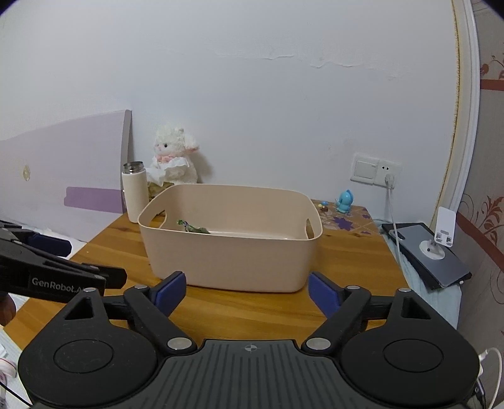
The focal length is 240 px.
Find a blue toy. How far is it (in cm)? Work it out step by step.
Pixel: (345, 200)
Endpoints: (340, 212), (348, 189)
Apparent size = √((348 - 340)² + (212 - 189)²) = 24 px
Actual size ≈ 7.3 cm
Depth = focal length × actual size / apparent size = 240 × 7.3 / 24 = 73.0 cm
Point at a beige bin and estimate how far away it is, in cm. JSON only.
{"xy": [258, 247], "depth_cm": 32.5}
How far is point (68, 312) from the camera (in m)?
0.062
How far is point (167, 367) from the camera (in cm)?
4.7
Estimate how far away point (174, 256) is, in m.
0.344
